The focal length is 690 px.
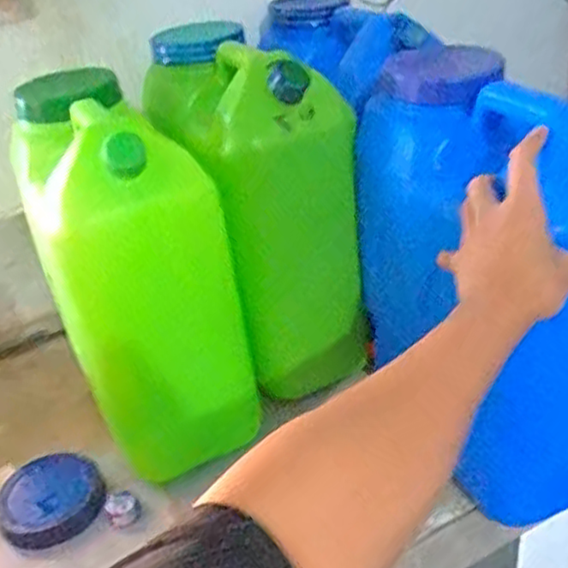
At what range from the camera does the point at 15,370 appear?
1.041 m

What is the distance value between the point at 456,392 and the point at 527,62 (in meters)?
1.143

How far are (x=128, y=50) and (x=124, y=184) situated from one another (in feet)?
1.468

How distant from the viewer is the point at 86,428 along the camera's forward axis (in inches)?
36.99

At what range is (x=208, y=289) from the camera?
79.8cm

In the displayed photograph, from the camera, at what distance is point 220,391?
2.968 feet

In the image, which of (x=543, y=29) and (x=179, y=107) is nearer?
(x=179, y=107)

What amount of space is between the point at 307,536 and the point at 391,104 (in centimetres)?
51.1

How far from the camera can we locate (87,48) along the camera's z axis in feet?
3.177

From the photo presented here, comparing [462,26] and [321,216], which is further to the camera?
[462,26]

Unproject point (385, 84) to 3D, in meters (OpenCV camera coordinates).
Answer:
(0.101, -0.200, 0.694)

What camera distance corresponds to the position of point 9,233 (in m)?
1.060

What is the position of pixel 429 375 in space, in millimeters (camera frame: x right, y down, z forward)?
(81, 51, 384)

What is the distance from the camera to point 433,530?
2.361 feet

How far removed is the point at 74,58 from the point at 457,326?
76.1cm

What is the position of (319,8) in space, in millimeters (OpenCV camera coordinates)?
(48, -369, 931)

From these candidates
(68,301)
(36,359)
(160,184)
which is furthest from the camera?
(36,359)

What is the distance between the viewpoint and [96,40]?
961 millimetres

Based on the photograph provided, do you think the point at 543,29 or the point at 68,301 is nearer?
the point at 68,301

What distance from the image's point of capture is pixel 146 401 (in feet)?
2.859

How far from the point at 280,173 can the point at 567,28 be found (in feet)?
2.927

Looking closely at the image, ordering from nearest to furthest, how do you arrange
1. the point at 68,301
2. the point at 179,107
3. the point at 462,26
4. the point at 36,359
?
the point at 68,301 → the point at 179,107 → the point at 36,359 → the point at 462,26

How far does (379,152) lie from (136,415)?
0.444m
